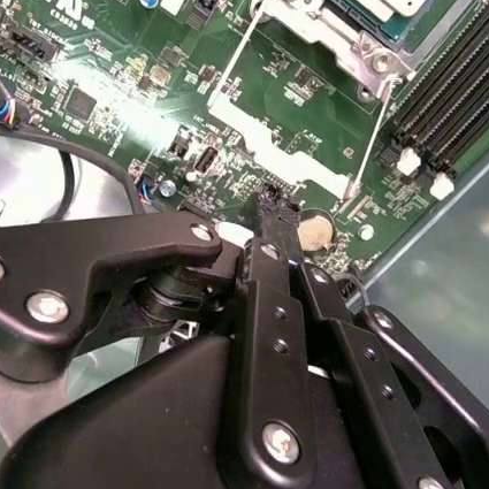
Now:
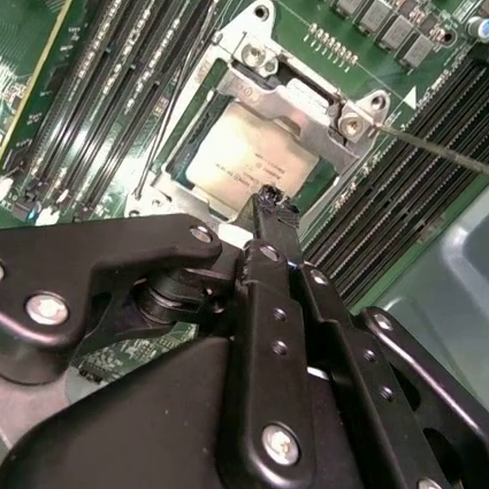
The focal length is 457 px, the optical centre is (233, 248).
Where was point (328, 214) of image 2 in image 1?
[474, 10]
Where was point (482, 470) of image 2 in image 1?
on the gripper
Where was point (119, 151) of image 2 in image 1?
out of view
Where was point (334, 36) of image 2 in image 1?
out of view
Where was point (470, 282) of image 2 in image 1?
out of view
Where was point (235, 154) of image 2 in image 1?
out of view
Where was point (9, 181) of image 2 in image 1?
out of view
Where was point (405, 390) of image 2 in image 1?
on the gripper
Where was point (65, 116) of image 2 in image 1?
out of view
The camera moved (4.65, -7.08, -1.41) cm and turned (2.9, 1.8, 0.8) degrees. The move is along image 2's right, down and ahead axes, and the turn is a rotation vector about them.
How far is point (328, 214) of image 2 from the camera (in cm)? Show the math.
In image 1: (474, 10)
Lens distortion: small
Without the rotation = (474, 10) rotated by (-2.9, -1.8, -0.8) degrees = (447, 39)
Parallax in y = 39 − 214 = -175 px
Pixels from centre = 39 − 248 = -209 px
Depth = (focal length × move down − pixels from centre × move ahead) / parallax = (457 × (-7.08) − (-209) × (-1.41)) / (-175) = (-3235.56 − 294.69) / (-175) = -3530.25 / (-175) = 20.2 cm
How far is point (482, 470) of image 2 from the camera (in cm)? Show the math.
In image 1: it moves with the camera, so can't triangulate
Estimated depth ≈ 8.7 cm
